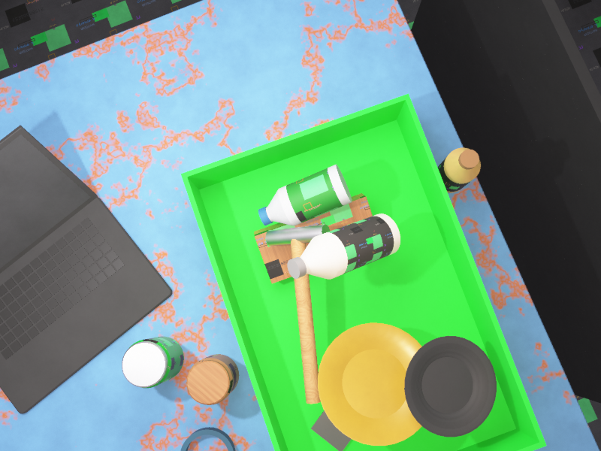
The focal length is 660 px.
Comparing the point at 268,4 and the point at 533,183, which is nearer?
the point at 268,4

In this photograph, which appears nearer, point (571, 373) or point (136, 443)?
point (136, 443)

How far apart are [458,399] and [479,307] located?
154mm

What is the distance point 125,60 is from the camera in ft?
4.066

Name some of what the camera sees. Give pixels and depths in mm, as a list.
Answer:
- plate (450, 386): 1062 mm
- jar (152, 361): 1035 mm
- bottle (459, 168): 1073 mm

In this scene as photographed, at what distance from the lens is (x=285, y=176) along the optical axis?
120.3 cm

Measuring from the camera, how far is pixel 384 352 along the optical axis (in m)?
1.089

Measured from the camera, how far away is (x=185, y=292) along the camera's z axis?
118.3 cm

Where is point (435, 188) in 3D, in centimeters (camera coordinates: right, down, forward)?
(22.6, -6.2, 110.9)

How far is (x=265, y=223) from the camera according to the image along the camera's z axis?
1.106 meters

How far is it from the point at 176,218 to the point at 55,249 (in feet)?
0.725

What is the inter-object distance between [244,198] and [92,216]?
27.6cm

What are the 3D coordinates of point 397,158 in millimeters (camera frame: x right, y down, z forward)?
(176, -121, 1204)

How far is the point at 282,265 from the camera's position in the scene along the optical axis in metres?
1.137

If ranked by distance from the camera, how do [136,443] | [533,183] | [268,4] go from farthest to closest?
[533,183], [268,4], [136,443]

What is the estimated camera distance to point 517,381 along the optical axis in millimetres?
1037

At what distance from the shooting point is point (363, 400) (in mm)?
1063

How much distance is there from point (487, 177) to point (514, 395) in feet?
2.641
